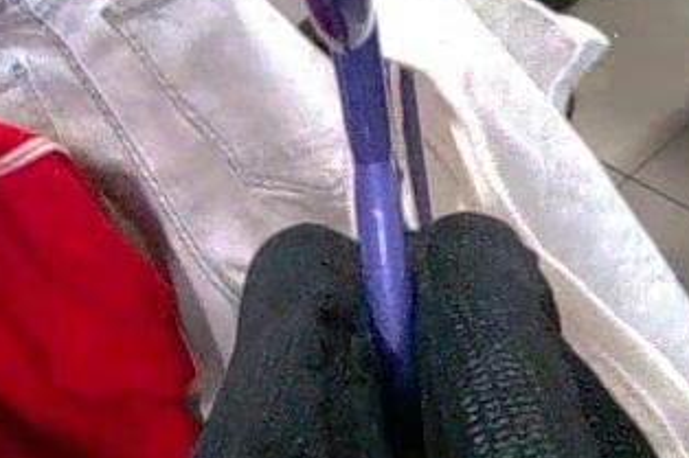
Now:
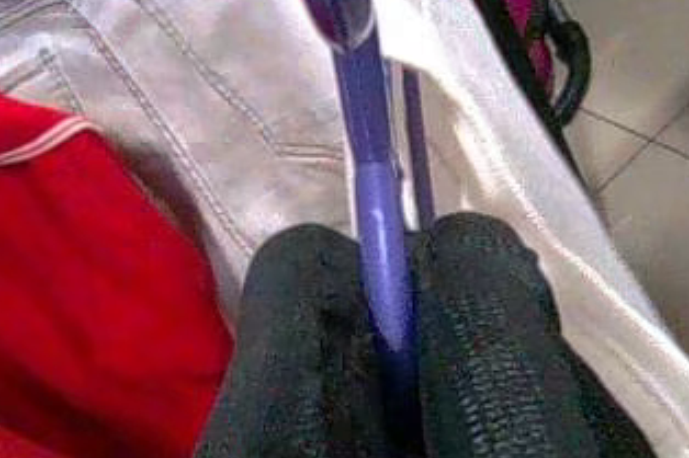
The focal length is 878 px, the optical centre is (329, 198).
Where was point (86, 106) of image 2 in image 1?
[57, 123]
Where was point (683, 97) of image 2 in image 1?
[662, 136]
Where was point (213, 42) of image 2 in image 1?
[185, 69]
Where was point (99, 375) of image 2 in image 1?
[58, 394]
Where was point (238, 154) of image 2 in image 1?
[205, 181]
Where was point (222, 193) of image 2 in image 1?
[189, 219]
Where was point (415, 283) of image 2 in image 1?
on the gripper
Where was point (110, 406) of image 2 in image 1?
[68, 425]
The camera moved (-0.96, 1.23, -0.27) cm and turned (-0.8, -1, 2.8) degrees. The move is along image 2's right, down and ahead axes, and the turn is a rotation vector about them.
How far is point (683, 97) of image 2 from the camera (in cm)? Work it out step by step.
Same point in image 1: (662, 136)
Lens distortion: small
Corrected for the turn = (662, 136) rotated by (0.8, 1, -2.8) degrees = (676, 106)
Shift in y = 106 − 97 = 9 px, too small to triangulate
Depth by eye ≈ 118.7 cm
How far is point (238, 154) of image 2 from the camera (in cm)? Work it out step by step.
Same point in image 1: (205, 181)
Lens distortion: small
Corrected for the turn = (205, 181) rotated by (0.8, 1, -2.8) degrees = (220, 174)
Shift in y = 174 − 154 = 20 px
Pixels from centre = 174 − 198 = -24 px
Depth = (focal length × move down − pixels from centre × move ahead) / shift = (878 × 1.23 − (-24) × (-0.27)) / 20 = (1079.94 − 6.48) / 20 = 1073.46 / 20 = 53.7 cm
